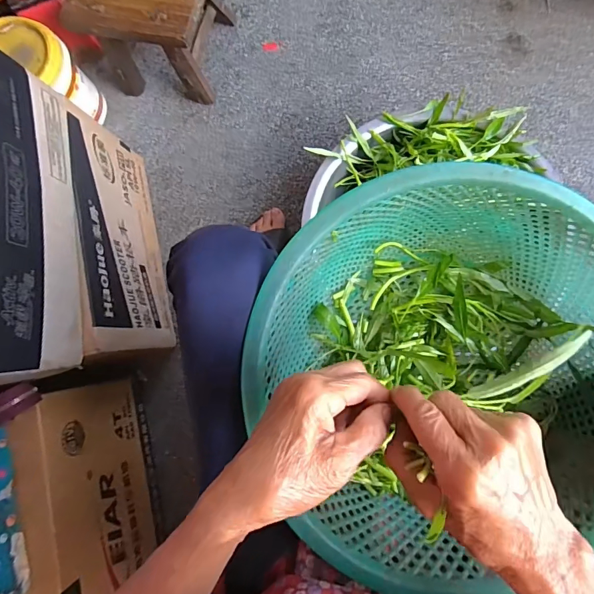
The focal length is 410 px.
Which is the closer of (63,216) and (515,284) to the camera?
(515,284)

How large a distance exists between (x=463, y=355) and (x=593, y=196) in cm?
55.3

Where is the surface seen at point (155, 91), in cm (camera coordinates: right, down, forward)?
(-30.1, -44.6, 87.6)

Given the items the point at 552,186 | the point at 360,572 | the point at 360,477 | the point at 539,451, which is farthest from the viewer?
the point at 360,477

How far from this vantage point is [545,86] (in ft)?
2.465

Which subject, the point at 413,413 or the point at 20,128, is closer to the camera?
the point at 413,413

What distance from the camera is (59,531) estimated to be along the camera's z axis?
56.7cm

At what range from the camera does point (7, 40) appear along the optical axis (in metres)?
0.768

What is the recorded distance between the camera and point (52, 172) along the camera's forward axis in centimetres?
56.0

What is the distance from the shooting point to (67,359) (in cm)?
54.8

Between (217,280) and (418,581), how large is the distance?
29.3 cm

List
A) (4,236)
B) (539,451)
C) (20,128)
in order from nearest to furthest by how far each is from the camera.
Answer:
(539,451), (4,236), (20,128)

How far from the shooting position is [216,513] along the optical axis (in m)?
0.253

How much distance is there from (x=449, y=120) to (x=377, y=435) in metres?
0.587

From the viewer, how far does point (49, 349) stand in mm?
520

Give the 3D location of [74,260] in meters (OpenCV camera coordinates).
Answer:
(-0.290, -0.051, 0.570)

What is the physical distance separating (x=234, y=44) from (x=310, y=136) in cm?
28.9

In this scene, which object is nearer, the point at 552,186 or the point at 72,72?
the point at 552,186

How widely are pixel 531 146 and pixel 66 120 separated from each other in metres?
0.736

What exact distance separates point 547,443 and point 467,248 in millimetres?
213

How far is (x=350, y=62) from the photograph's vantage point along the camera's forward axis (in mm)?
818

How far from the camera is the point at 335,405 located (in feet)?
0.857

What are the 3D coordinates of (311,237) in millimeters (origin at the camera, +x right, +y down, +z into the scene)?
(13, -49, 323)
